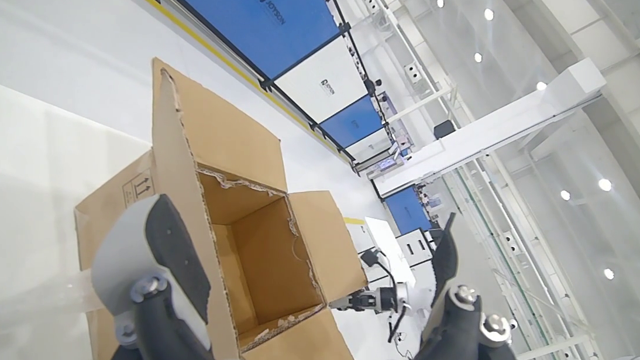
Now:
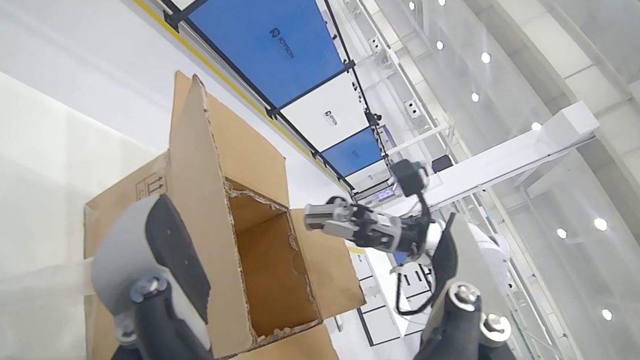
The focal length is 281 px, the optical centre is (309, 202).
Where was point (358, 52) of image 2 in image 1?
[354, 14]
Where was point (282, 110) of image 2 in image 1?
[276, 81]
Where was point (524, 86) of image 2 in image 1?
[529, 44]
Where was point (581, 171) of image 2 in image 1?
[587, 131]
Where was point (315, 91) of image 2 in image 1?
[309, 59]
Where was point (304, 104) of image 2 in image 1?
[299, 73]
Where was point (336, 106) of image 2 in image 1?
[333, 74]
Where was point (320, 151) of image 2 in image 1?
[318, 123]
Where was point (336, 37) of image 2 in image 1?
out of view
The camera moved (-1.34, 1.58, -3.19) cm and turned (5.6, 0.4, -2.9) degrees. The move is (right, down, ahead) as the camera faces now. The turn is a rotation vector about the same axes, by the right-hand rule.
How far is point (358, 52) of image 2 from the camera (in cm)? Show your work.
In image 1: (354, 14)
Lens distortion: small
Without the rotation = (354, 14) rotated by (-5.6, -0.4, 2.9) degrees = (358, 54)
Shift in y = 54 - 52 = 2 px, too small to triangulate
Depth by eye ≈ 607.4 cm
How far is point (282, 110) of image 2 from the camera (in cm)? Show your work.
In image 1: (276, 81)
Lens distortion: small
Without the rotation = (276, 81) rotated by (-5.6, -0.4, 2.9) degrees = (281, 111)
Shift in x = 281 - 282 = -1 px, too small to triangulate
Depth by eye ≈ 310.1 cm
